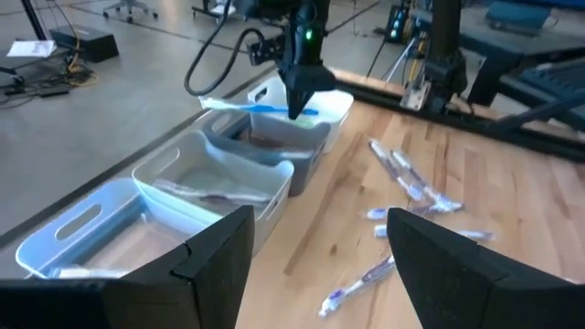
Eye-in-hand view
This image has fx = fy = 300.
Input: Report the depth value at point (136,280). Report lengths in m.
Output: roughly 0.057 m
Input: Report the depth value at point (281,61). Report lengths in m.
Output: roughly 0.414 m
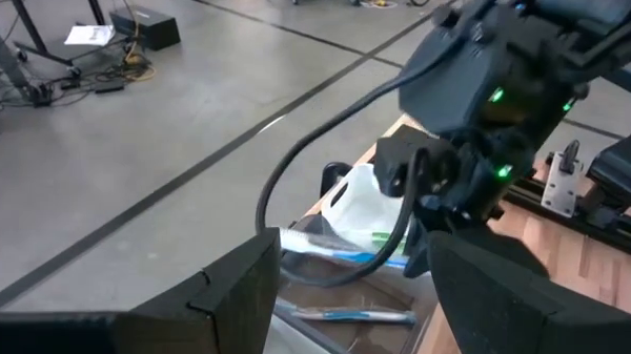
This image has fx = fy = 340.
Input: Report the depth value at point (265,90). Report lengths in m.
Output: roughly 2.489 m
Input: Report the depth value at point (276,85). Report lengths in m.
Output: roughly 2.548 m
